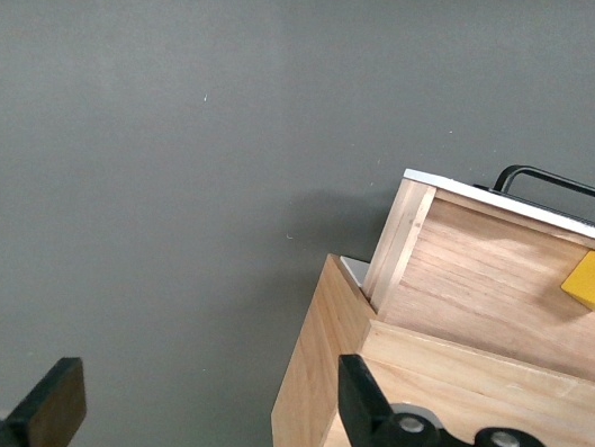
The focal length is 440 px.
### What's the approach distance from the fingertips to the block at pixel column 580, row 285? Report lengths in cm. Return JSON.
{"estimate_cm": 26.7}

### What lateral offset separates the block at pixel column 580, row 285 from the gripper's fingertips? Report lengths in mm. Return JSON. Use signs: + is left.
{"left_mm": -350}

